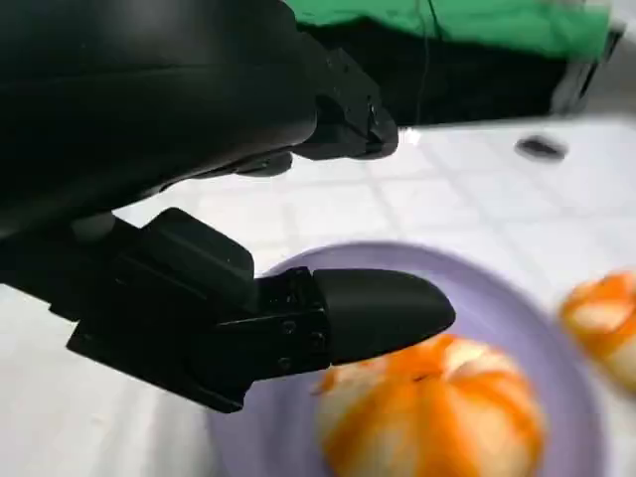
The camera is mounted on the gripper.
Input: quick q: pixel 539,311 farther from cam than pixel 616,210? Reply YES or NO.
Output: NO.
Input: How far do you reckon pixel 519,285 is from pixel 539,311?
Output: 59 millimeters.
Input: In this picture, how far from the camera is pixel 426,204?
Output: 375 millimeters.
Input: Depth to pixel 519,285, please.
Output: 289 millimeters.
